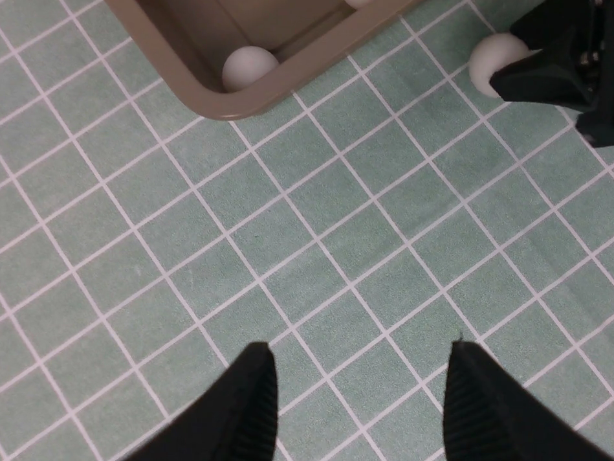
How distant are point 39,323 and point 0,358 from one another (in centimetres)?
3.1

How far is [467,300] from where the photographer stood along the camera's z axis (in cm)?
37.2

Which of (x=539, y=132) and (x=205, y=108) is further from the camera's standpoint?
(x=539, y=132)

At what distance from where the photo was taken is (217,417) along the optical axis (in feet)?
0.281

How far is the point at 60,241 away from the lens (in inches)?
15.69

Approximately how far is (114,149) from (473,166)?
24.4 centimetres

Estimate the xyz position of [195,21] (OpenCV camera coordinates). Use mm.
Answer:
(-77, -145, 415)

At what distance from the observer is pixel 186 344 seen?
0.379 m

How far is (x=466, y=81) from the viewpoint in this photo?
0.401 metres

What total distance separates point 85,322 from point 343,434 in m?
0.180

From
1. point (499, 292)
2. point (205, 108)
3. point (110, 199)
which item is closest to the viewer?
point (205, 108)

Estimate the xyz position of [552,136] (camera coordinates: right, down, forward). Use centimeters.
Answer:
(16.7, -6.4, 39.1)

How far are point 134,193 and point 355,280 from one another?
0.521 feet

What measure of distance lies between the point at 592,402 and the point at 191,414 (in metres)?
0.342

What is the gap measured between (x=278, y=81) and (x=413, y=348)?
184 millimetres

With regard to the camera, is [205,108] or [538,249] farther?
[538,249]

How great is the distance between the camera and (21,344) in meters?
0.386

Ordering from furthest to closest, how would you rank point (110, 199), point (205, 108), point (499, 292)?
point (110, 199), point (499, 292), point (205, 108)

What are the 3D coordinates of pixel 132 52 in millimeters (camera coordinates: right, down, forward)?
(-121, -124, 422)

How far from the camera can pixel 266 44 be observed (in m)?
0.410

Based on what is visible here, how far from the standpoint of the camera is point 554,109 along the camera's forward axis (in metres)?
0.394

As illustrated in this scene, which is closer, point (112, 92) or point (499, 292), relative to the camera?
point (499, 292)

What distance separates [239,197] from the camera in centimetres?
39.6
